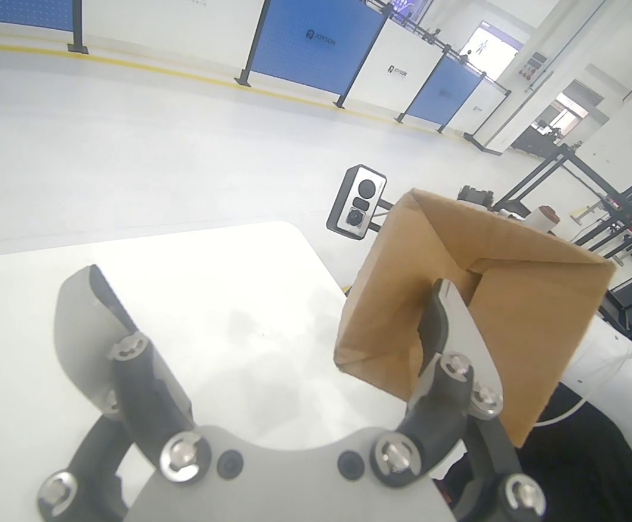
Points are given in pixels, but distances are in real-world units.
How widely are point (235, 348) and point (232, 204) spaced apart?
1413 millimetres

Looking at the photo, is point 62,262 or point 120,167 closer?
point 62,262

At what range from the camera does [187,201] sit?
1.56m

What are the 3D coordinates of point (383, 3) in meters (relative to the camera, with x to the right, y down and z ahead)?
(0.730, -2.766, 3.042)

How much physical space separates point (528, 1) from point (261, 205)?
6048 millimetres

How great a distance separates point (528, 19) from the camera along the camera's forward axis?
15.004 ft

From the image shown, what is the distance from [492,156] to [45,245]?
22.429ft

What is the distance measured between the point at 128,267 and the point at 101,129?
5.625 feet

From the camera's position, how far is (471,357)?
0.316 ft

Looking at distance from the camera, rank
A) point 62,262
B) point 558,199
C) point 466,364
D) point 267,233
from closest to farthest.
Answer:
point 466,364 < point 62,262 < point 267,233 < point 558,199

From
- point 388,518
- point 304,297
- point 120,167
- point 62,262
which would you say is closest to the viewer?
point 388,518

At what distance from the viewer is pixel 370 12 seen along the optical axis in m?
2.97

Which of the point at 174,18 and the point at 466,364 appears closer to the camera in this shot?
the point at 466,364

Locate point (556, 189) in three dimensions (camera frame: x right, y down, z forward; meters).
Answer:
(4.072, -1.203, 4.951)

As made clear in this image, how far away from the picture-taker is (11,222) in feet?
3.39

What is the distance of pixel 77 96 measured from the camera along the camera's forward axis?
5.529 ft

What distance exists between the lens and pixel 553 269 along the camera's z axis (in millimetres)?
117

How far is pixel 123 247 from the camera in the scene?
472 millimetres

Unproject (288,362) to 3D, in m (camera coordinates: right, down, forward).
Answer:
(-0.048, 0.174, 0.486)

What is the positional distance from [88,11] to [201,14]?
0.87 metres

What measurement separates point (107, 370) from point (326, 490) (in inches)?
2.44

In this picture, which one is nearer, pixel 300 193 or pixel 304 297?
pixel 304 297

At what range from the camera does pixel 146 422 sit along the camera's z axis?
0.06 meters
